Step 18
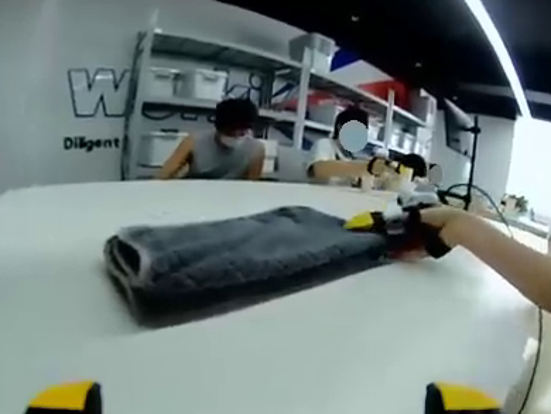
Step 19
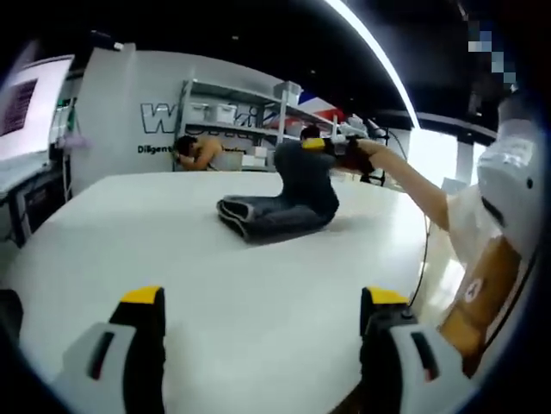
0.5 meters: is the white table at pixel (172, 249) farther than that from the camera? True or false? false
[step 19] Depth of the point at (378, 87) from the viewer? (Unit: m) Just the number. 3.26
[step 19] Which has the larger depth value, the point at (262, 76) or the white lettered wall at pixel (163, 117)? point at (262, 76)
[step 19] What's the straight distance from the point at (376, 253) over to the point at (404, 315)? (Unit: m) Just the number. 0.25
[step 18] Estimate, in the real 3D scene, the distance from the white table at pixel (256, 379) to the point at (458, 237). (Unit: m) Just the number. 0.39
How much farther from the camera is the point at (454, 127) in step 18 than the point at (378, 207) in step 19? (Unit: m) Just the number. 1.32
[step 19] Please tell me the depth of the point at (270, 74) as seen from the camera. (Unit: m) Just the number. 2.93
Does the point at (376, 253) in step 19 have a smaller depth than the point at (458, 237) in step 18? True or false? true
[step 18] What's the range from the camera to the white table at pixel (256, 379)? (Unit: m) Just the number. 0.17
